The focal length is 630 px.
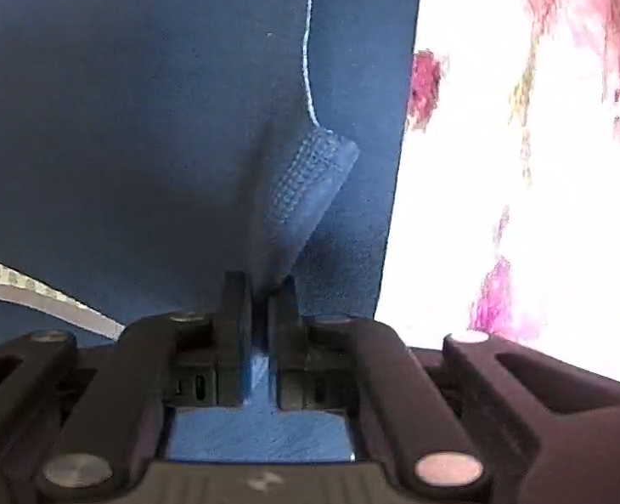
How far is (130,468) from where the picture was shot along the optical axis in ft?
0.223

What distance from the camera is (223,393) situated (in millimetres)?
110

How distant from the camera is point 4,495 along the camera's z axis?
60 mm

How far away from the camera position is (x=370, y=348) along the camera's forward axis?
0.330 ft

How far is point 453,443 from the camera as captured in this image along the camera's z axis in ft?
0.242

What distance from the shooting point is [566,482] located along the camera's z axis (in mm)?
65

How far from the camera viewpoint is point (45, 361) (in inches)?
3.47

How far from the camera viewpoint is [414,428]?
7.7cm

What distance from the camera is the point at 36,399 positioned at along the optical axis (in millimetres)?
82
